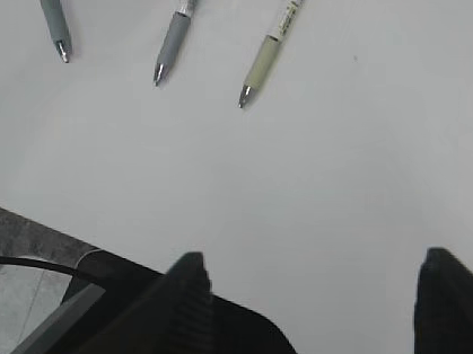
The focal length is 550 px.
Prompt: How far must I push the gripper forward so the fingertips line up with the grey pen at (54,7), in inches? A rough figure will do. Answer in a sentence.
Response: Along the tool axis, the grey pen at (54,7) sits beyond the tool tip by 13 inches.

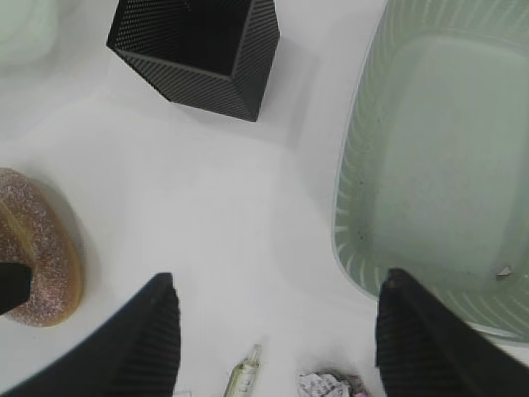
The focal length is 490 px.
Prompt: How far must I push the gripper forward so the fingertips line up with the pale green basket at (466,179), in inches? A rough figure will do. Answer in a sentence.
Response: Along the tool axis, the pale green basket at (466,179) sits beyond the tool tip by 8 inches.

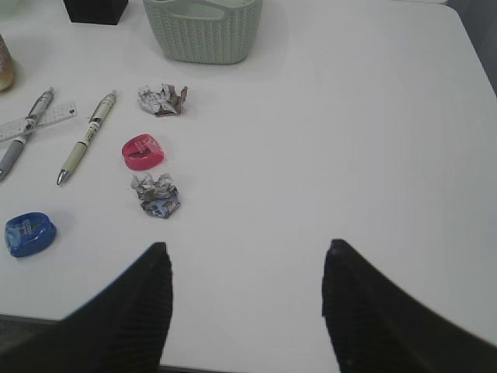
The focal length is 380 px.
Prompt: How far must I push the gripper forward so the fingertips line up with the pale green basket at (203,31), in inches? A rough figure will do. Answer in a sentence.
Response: Along the tool axis, the pale green basket at (203,31) sits beyond the tool tip by 16 inches.

